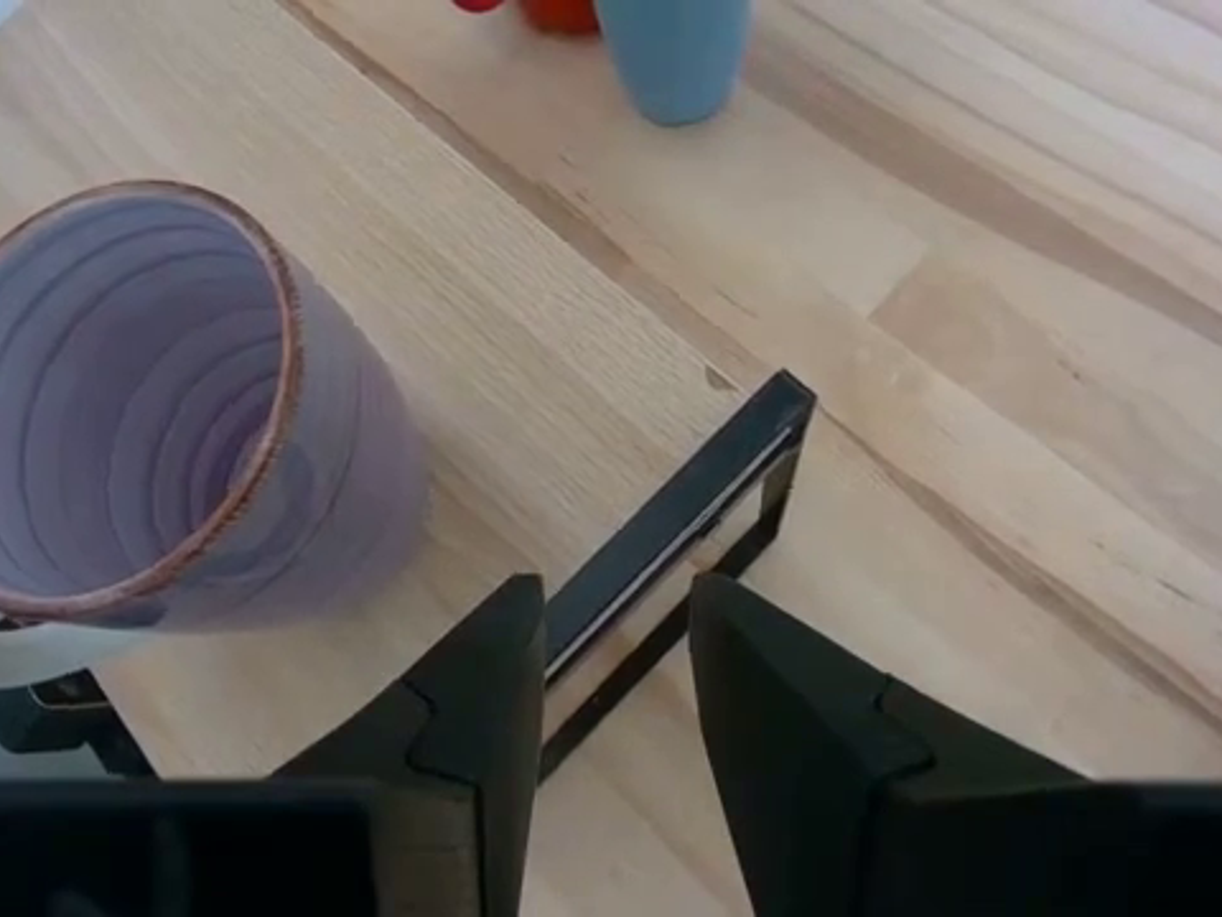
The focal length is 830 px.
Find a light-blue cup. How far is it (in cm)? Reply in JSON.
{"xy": [678, 72], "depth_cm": 37.6}
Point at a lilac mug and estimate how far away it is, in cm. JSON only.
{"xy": [164, 475], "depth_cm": 21.2}
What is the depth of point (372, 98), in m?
0.284
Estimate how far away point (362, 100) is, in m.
0.285
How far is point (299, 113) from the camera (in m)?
0.288
